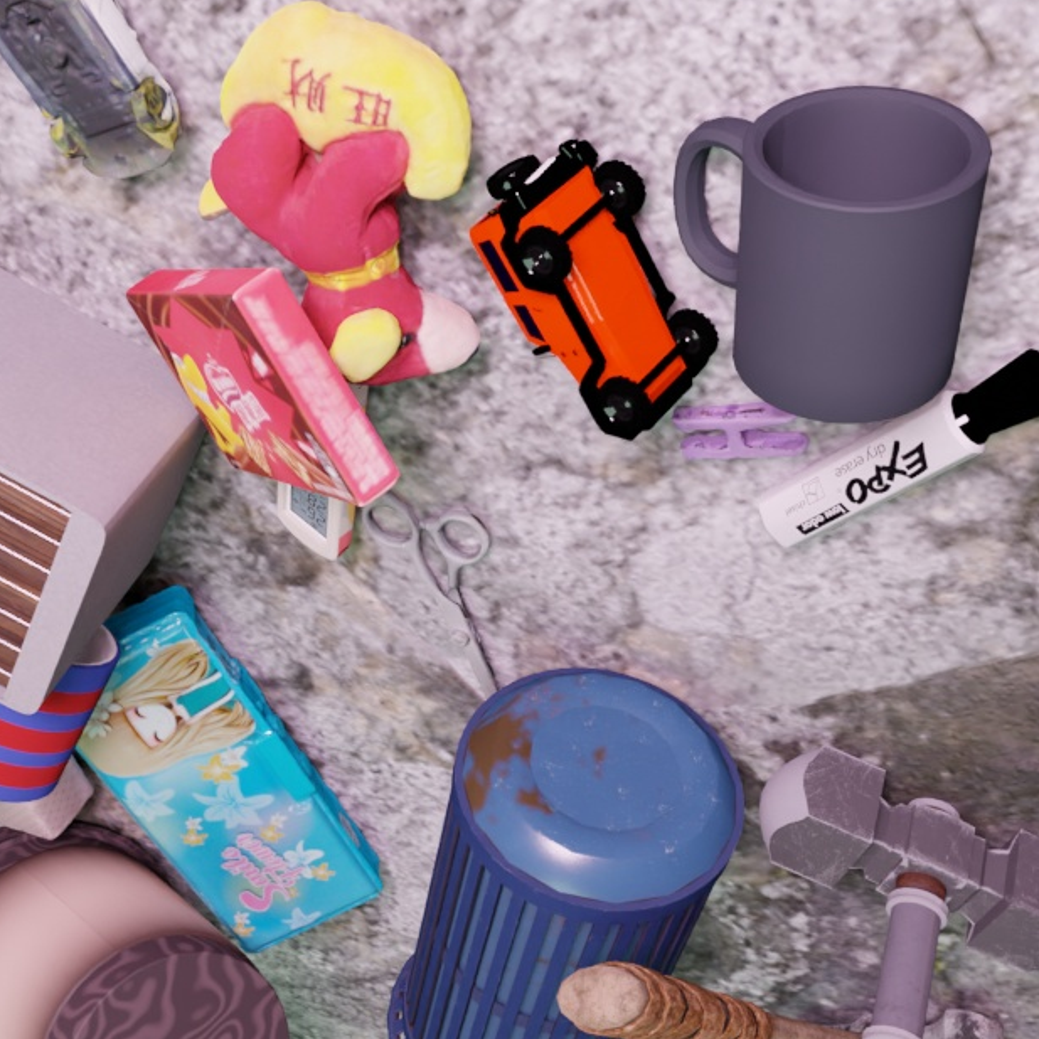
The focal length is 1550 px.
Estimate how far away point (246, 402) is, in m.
0.58
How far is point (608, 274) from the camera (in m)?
0.51
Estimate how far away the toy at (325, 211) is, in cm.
54.2
